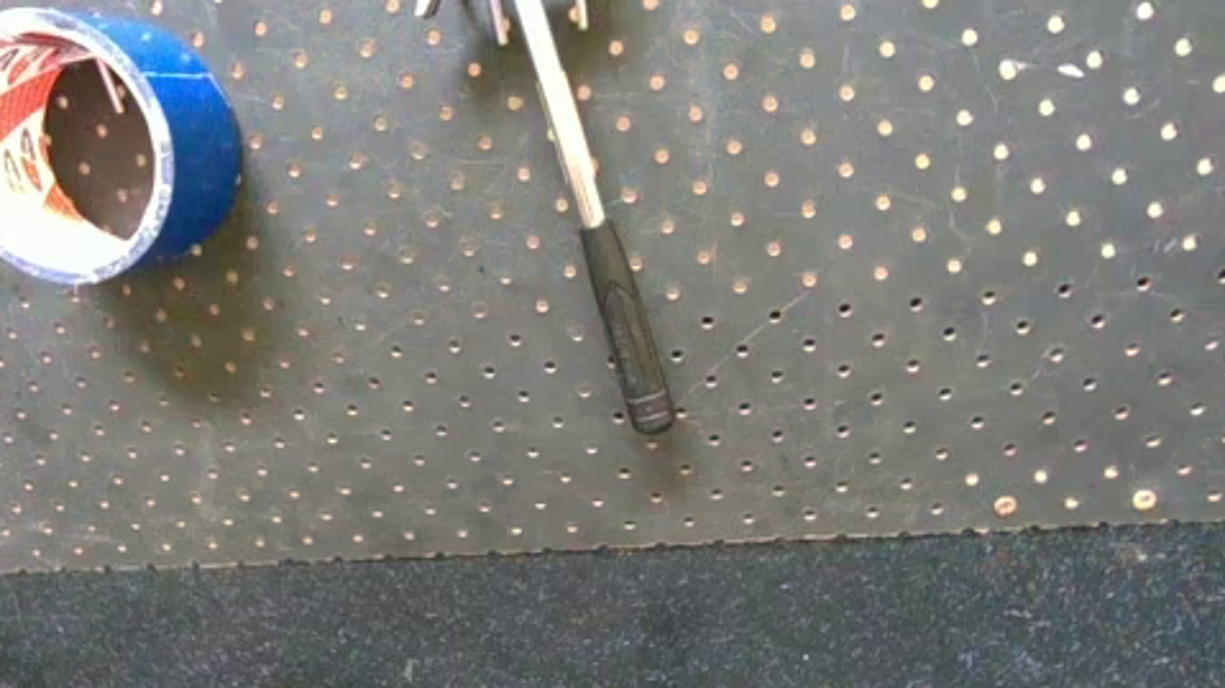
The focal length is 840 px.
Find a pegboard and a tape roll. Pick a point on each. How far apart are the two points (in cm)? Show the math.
Pegboard: at (973, 198), depth ≈ 29.5 cm
Tape roll: at (11, 62), depth ≈ 28.7 cm
Offset in the image plane ≈ 33.9 cm
Depth offset = 29.5 − 28.7 = 0.8 cm
Distance = √(offset in the image plane² + depth offset²) = √(33.9² + 0.8²) = 33.9 cm
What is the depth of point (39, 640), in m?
0.394
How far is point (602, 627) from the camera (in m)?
0.343
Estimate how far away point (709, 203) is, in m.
0.310
